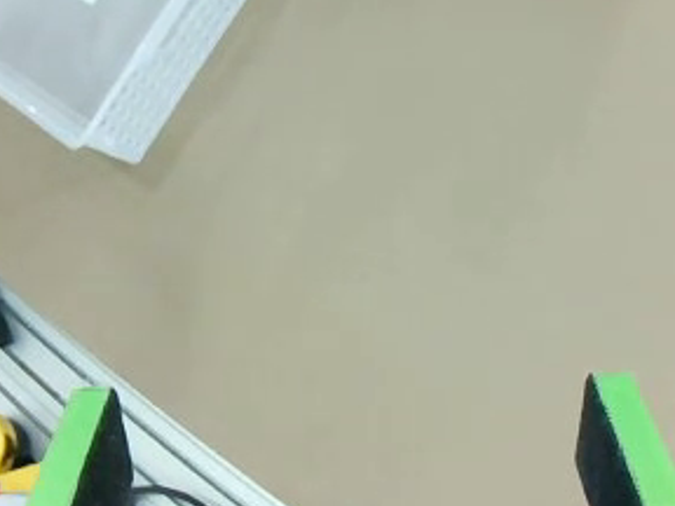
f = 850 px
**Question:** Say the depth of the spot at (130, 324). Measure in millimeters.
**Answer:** approx. 531 millimeters

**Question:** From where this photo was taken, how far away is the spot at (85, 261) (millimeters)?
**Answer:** approx. 551 millimeters

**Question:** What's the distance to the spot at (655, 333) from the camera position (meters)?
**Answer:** approx. 0.433 meters

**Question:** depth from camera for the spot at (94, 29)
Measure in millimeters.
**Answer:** approx. 588 millimeters

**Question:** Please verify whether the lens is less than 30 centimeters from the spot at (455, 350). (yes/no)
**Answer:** no

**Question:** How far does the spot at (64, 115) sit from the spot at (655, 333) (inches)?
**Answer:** approx. 14.3 inches

